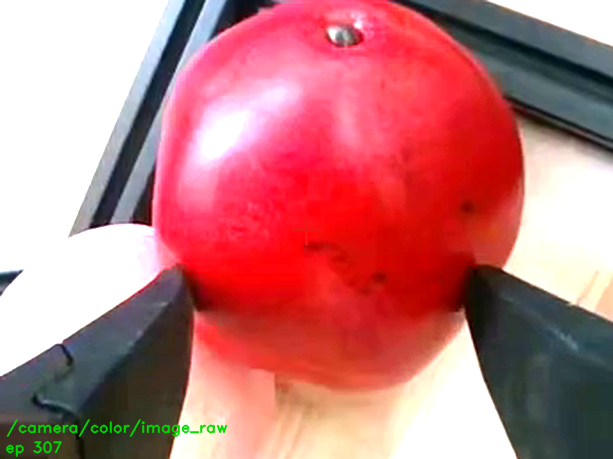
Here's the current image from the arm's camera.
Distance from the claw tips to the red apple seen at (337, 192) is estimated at 1.0 inches.
